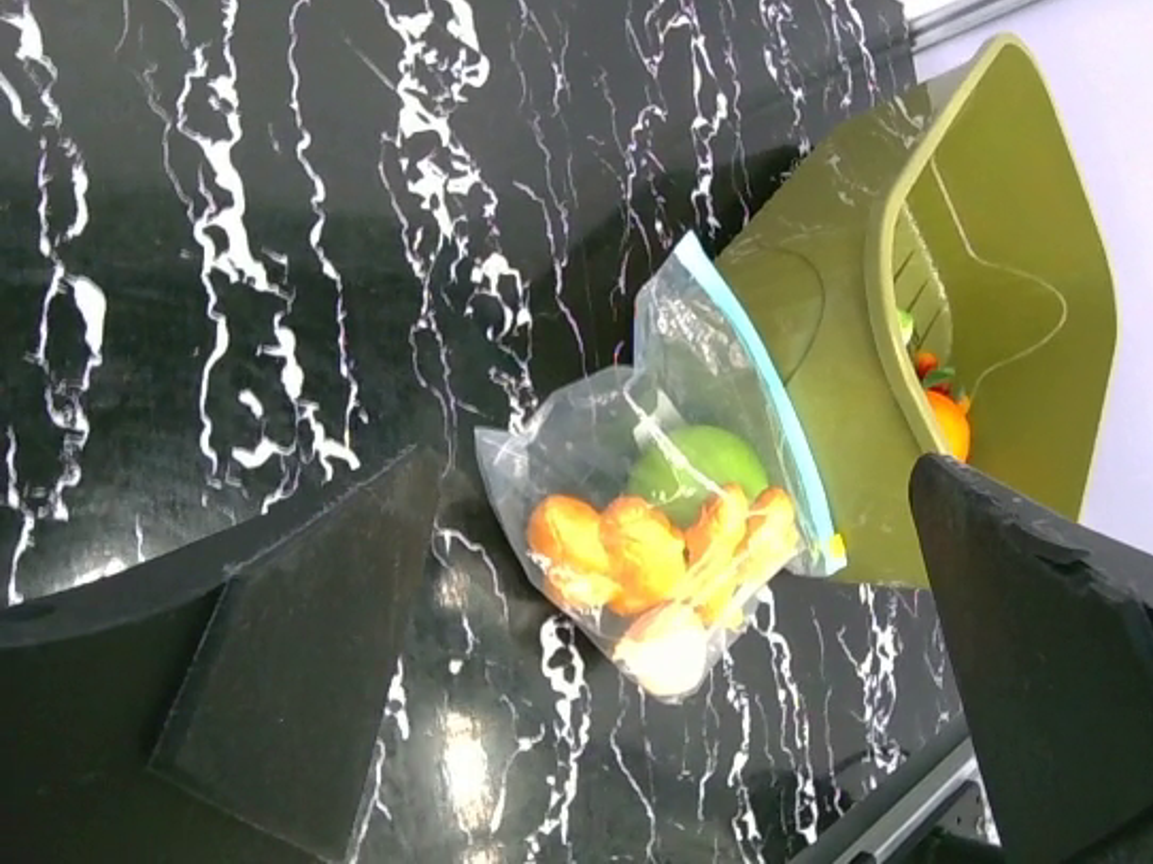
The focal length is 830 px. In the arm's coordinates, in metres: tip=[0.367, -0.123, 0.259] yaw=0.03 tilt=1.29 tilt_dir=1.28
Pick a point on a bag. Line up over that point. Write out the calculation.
Bag: at (660, 490)
Going straight down, the gripper lands at: (192, 530)
Error right in the picture ~ 0.183 m
Error up in the picture ~ 0.030 m
Picture right, in the arm's axes = (cos(yaw), sin(yaw)) = (cos(0.03), sin(0.03)) = (1.000, 0.030)
Picture up, in the arm's axes = (-sin(yaw), cos(yaw)) = (-0.030, 1.000)
Move = error right * picture right + error up * picture up = 0.183 * (1.000, 0.030) + 0.030 * (-0.030, 1.000) = (0.182, 0.035) m
Goal = tip + move = (0.367, -0.123) + (0.182, 0.035) = (0.549, -0.088) m
Length of the move = sqrt(0.182**2 + 0.035**2) = 0.185 m
Already lined up (within 0.02 m)? 0.185 >= 0.02, so no
